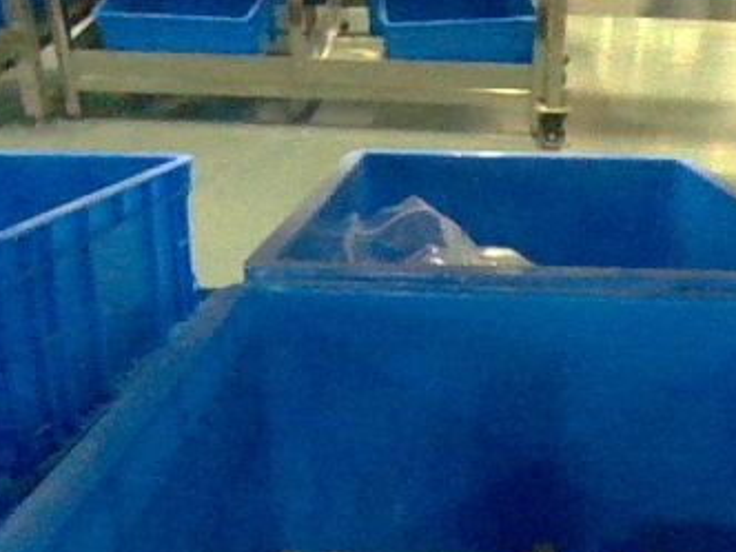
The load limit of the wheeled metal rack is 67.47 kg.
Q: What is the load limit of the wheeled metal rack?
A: 67.47 kg
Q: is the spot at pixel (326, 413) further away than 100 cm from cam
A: No
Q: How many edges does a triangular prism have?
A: A triangular prism has nine edges.
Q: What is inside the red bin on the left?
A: That bin is blue, not red, and its contents aren't visible.
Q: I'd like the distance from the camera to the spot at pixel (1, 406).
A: 56.3 cm
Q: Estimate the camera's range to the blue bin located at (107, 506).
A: 27.1 cm
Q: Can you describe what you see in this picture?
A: I see several blue plastic bins, one holding a clear plastic bag, with a metal rack on a caster wheel standing on a pale floor behind them.
